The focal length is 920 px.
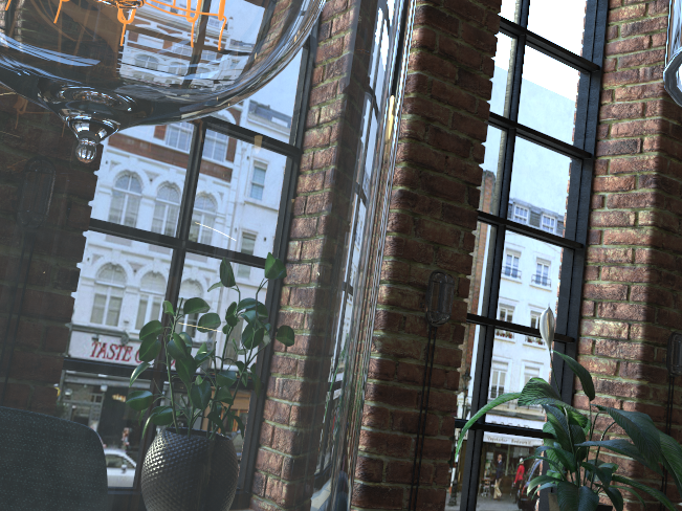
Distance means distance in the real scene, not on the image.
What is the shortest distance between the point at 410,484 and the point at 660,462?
3.48 ft

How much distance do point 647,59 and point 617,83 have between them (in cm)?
13

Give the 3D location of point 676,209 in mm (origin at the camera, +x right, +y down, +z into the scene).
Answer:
(1171, -169, 3459)

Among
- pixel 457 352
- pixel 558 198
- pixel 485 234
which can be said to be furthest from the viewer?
pixel 558 198

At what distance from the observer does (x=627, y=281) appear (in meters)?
3.41

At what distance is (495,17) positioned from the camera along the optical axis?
280cm

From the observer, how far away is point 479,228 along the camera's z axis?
10.5 feet

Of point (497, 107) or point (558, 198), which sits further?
point (558, 198)

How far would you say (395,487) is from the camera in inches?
99.5

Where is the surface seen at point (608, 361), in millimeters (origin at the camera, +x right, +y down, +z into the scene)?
(913, 360, 3402)

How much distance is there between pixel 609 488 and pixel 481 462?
1.36 ft

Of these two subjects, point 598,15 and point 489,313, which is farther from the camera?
point 598,15

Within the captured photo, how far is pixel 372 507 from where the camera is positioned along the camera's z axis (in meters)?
2.47

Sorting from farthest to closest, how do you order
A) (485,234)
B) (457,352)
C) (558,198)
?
(558,198) > (485,234) > (457,352)

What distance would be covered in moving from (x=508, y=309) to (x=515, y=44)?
931mm

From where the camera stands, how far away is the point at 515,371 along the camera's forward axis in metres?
3.33

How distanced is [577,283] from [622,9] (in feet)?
3.43

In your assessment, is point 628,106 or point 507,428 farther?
point 628,106

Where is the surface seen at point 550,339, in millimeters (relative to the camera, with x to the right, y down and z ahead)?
(654, 260, 3079)

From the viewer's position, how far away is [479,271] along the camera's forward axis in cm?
320

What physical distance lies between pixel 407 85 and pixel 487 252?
84cm

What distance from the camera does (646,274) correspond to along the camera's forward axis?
336 centimetres

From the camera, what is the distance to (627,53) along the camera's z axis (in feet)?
11.7
